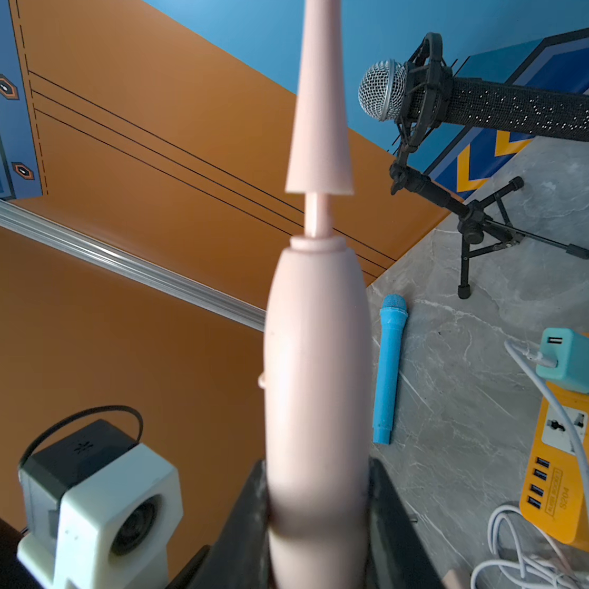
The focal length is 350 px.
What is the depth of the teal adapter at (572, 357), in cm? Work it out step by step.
True size ≈ 4.2 cm
Edge pixels: (566, 389), (577, 333)
Size in the image = √((577 − 566)² + (389 − 333)²) = 57 px
Distance from the camera = focal length × true size ÷ size in the image = 350 × 4.2 ÷ 57 = 25.8 cm
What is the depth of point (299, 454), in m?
0.07
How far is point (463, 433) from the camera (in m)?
0.43
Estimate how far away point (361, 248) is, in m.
0.78
